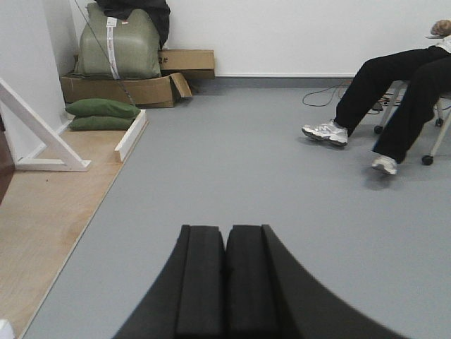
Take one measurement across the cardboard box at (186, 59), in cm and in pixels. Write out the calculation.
Real span ≈ 24.0 cm
Endpoints: (186, 49), (186, 78)
Apparent span = 78 − 49 = 29 px
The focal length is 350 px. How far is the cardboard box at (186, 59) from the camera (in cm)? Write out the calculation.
Distance = focal length × real span ÷ apparent span = 350 × 24.0 ÷ 29 = 289.7 cm
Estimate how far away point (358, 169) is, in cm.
199.2
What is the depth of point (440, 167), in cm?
199.2
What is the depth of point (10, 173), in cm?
186.3
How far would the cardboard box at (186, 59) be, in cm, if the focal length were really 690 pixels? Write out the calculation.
Distance = focal length × real span ÷ apparent span = 690 × 24.0 ÷ 29 = 571.0 cm
